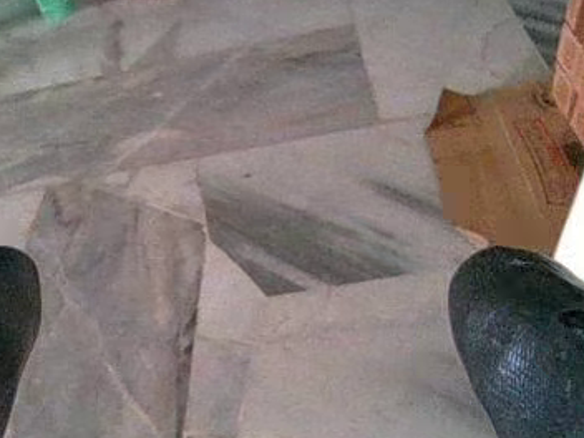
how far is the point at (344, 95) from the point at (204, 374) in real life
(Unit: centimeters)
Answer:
The distance separating the point at (204, 374) and the point at (344, 95) is roughly 56.1 cm.
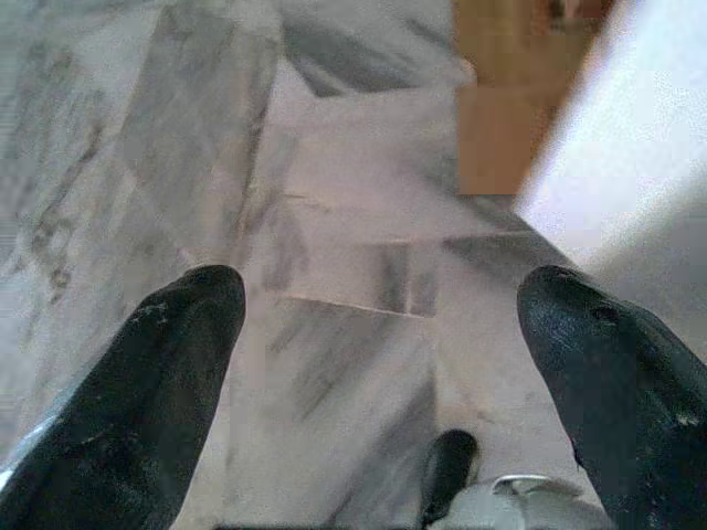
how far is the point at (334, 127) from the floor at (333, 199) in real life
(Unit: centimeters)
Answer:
The distance separating the floor at (333, 199) and the point at (334, 127) is roughly 15.5 cm.
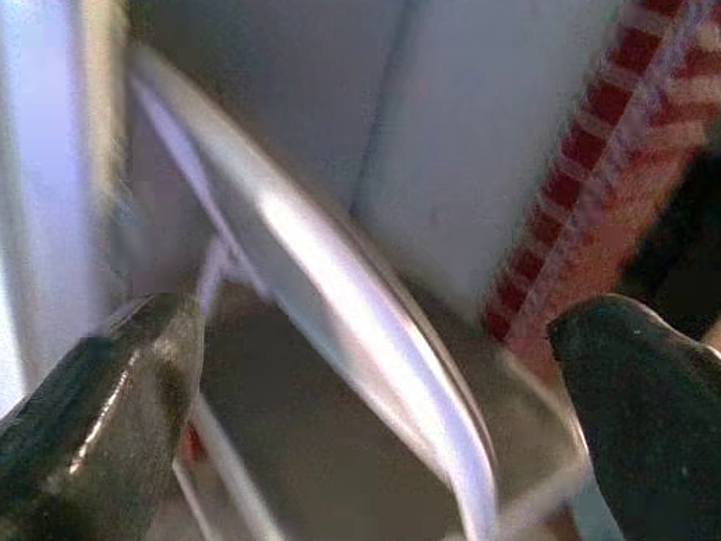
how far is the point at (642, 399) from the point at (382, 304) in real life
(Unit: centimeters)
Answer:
The distance separating the point at (382, 304) and the point at (642, 399) is roughly 17.1 cm.
